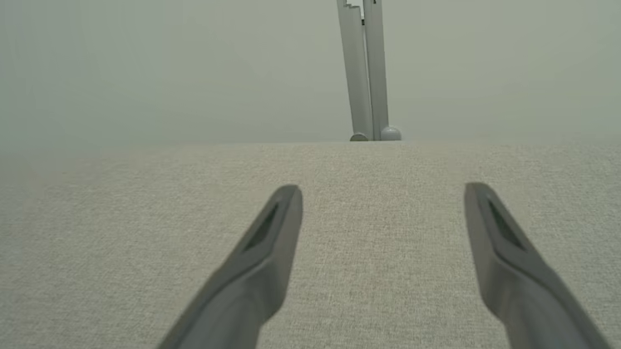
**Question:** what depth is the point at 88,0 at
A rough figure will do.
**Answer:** 784 mm

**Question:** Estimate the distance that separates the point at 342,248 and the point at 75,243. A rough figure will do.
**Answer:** 223 mm

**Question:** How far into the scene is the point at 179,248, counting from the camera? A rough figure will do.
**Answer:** 332 mm

